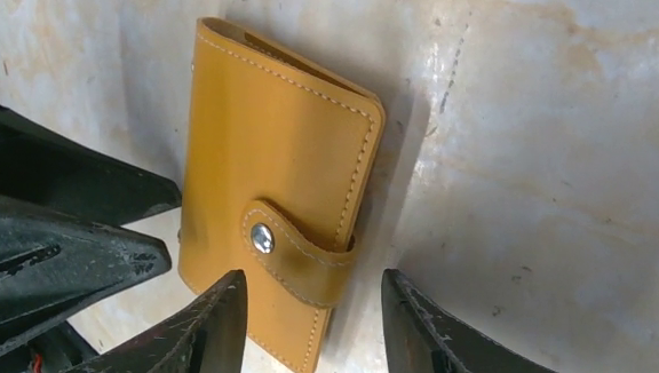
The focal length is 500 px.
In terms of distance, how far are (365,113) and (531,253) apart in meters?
0.053

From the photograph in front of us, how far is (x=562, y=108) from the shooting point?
0.107 metres

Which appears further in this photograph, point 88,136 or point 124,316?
point 124,316

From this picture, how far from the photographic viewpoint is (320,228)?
14.7 cm

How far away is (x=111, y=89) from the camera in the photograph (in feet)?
0.780

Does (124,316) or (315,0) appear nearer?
(315,0)

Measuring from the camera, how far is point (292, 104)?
0.139 metres

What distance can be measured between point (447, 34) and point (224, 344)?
0.291ft

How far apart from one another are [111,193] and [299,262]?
0.340ft

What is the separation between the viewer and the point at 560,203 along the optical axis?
4.41 inches

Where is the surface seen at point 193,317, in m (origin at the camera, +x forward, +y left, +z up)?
(0.101, 0.028, -0.027)

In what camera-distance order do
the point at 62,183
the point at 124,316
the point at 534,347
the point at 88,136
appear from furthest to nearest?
1. the point at 124,316
2. the point at 88,136
3. the point at 62,183
4. the point at 534,347

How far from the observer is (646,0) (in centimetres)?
9.3

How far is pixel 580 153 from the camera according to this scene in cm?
10.7

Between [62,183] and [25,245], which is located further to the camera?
[62,183]

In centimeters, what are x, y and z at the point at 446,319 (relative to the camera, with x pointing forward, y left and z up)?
(10.3, -2.5, -2.8)

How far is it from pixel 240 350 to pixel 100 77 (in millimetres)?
173

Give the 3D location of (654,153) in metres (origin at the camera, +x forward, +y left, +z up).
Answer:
(0.098, -0.065, 0.006)

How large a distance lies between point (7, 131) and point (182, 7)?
83mm

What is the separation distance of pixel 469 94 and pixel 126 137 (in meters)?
0.177

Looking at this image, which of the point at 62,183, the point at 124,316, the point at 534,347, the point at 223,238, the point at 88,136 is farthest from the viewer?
the point at 124,316

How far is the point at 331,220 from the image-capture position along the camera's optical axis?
0.472 ft

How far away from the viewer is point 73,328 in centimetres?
37.1
